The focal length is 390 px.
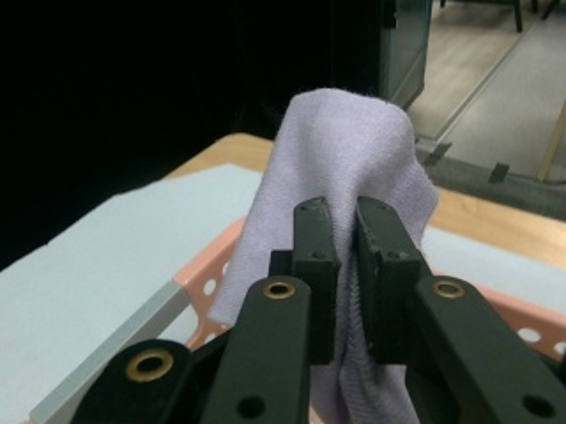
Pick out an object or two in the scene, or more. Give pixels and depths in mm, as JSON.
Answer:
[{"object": "lilac sock", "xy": [344, 159], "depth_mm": 111}]

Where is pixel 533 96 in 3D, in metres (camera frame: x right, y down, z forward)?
(1.253, -0.581, 1.825)

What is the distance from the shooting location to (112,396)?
53 mm

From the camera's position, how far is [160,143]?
4.211ft

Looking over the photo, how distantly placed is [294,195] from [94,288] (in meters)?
0.28

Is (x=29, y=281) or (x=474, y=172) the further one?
(x=474, y=172)

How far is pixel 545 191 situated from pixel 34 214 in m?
1.59

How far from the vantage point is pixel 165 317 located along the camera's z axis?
0.640ft

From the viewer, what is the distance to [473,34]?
259.5 cm

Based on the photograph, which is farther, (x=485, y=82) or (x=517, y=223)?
(x=485, y=82)

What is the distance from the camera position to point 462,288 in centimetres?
6.7

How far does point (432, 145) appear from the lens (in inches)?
63.96

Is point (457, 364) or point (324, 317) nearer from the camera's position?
point (457, 364)

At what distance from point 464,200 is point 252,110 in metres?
1.24

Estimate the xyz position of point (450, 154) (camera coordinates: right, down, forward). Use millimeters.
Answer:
(698, -240, 1554)

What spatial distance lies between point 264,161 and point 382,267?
402 millimetres

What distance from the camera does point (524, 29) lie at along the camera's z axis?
2542 millimetres

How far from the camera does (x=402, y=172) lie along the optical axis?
0.12 metres
